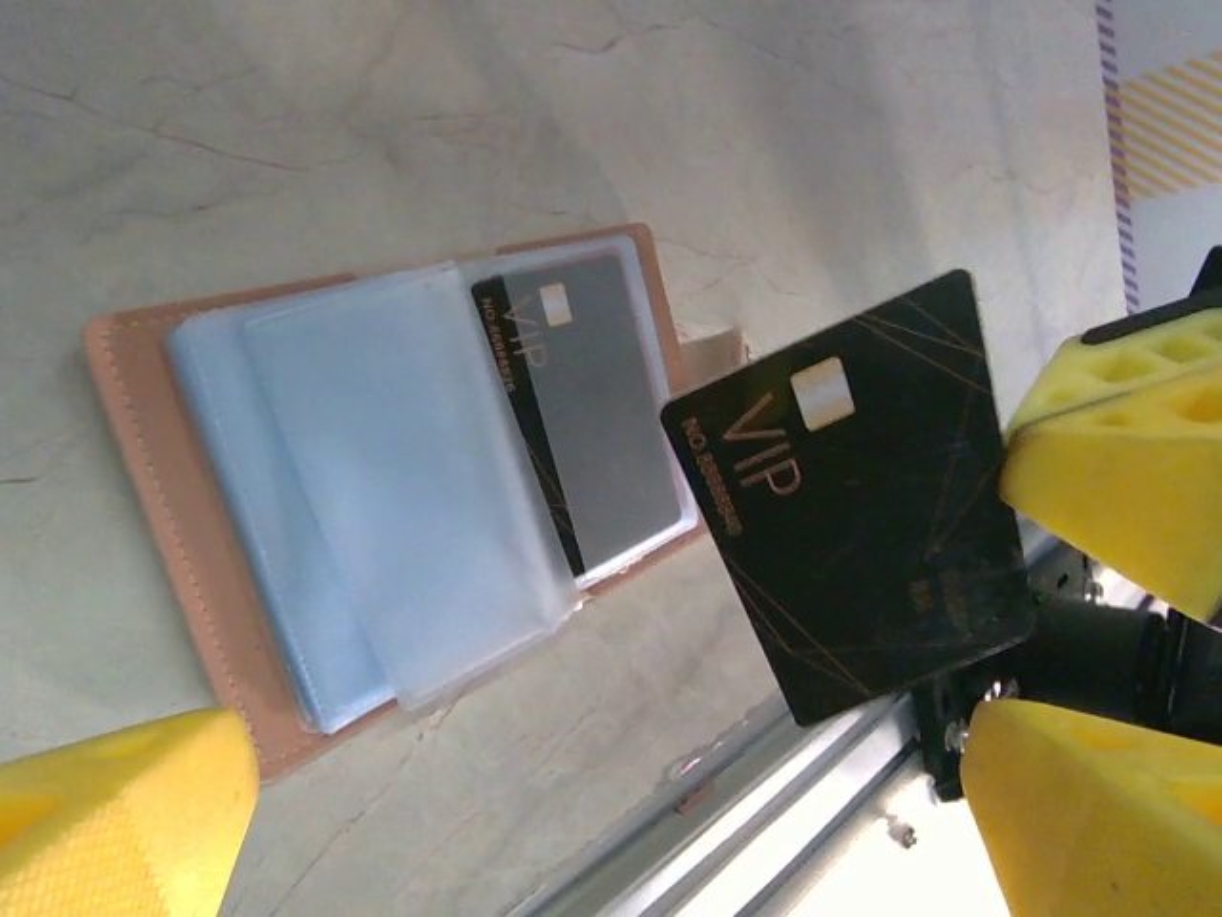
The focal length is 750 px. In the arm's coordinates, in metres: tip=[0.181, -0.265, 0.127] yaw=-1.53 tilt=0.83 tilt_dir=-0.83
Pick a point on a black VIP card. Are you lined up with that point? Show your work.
Black VIP card: pixel (842, 459)
Going straight down, the gripper lands at: (327, 636)
Error right in the image ≈ 0.054 m
Error up in the image ≈ 0.037 m
Image right, in the arm's axes = (cos(yaw), sin(yaw)) = (cos(-1.53), sin(-1.53)) = (0.041, -0.999)
Image up, in the arm's axes = (-sin(yaw), cos(yaw)) = (0.999, 0.041)
Move = error right × image right + error up × image up = 0.054 × (0.041, -0.999) + 0.037 × (0.999, 0.041) = (0.039, -0.052) m
New position = tip + move = (0.181, -0.265) + (0.039, -0.052) = (0.220, -0.317) m
Distance to move = √(0.039² + (-0.052)²) = 0.065 m
Lined up (within 0.02 m)? 0.065 ≥ 0.02, so no
